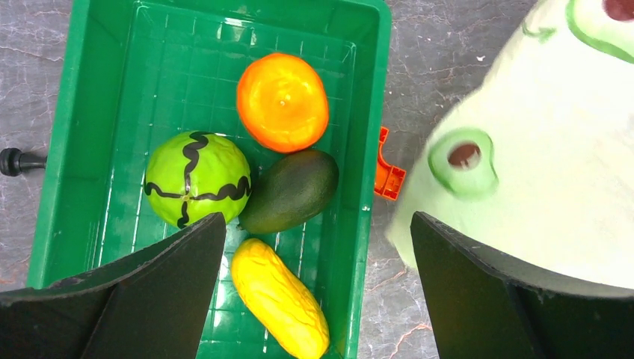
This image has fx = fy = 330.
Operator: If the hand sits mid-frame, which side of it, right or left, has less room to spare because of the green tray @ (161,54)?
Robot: Left.
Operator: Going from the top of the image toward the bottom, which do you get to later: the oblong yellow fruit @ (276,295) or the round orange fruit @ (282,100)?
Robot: The oblong yellow fruit.
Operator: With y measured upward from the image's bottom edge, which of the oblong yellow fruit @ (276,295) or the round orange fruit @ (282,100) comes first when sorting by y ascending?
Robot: The oblong yellow fruit.
